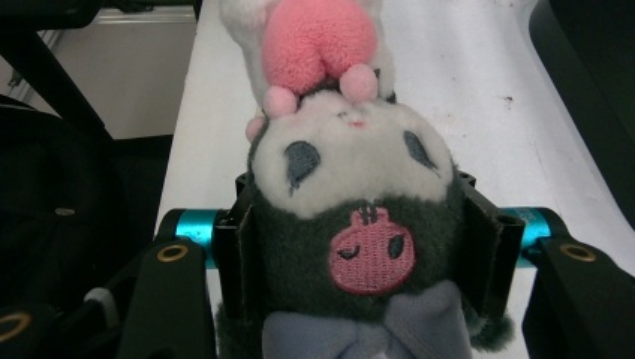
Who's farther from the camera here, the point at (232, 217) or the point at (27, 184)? the point at (27, 184)
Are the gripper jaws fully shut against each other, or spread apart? Spread apart
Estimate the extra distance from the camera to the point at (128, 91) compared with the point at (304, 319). 39.9 inches
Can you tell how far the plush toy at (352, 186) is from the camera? 2.8 inches
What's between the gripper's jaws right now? The head of a dark grey and white plush toy is between the jaws.
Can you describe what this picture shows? A black gripper with teal accents has its jaws on either side of a dark grey and white plush character with a pink skull emblem, above a white surface.
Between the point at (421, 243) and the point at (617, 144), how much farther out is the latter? 5.0 inches
